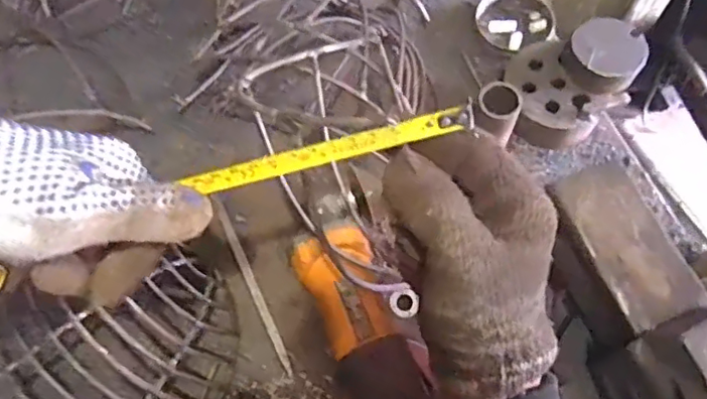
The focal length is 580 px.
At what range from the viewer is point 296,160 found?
0.30m

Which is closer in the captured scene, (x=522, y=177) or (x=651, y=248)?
(x=522, y=177)

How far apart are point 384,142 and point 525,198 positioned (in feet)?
0.25

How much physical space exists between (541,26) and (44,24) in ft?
1.82

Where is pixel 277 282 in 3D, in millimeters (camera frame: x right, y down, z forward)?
(-74, 81, 577)

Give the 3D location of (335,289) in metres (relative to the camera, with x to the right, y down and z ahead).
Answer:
(-0.015, 0.077, 0.503)

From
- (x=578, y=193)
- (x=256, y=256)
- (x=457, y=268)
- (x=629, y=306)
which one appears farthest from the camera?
(x=256, y=256)

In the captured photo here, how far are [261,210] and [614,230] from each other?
32.4cm

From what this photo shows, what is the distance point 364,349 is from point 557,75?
34.1cm

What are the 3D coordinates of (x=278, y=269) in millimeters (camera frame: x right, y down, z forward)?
(-74, 69, 581)

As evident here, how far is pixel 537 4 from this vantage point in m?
0.68

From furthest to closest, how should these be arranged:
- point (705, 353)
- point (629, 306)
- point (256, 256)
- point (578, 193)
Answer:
point (256, 256) > point (578, 193) > point (629, 306) > point (705, 353)

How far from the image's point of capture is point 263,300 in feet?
1.86

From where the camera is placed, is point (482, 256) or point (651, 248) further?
point (651, 248)

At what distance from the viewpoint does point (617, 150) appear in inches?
24.09

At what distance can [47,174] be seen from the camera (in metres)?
0.27

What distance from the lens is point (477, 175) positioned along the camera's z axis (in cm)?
29.6

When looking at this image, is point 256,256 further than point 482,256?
Yes

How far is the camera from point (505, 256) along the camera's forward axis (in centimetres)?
28.2

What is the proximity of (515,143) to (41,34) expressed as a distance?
530 mm

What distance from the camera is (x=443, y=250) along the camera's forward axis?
0.903 ft

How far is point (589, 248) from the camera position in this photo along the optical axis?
0.44 metres

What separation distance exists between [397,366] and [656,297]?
20.2 cm
